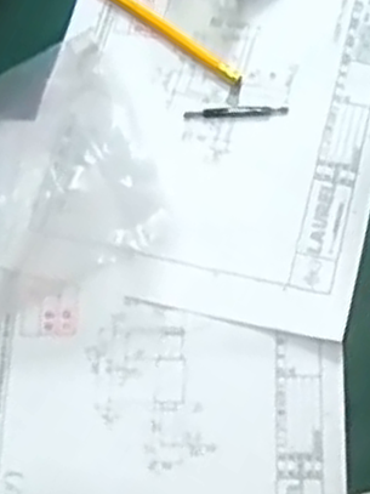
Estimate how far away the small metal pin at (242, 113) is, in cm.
57.3
